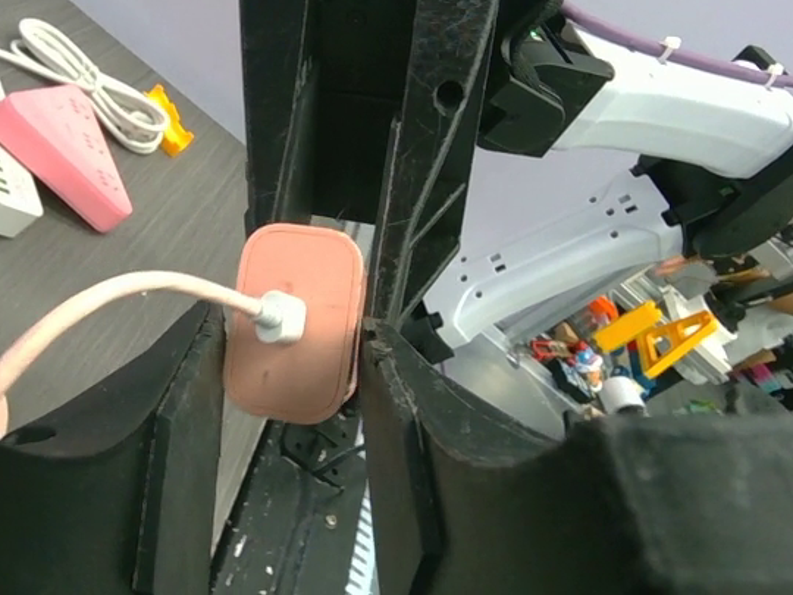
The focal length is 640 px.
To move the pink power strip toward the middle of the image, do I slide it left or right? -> right
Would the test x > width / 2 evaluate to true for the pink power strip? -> no
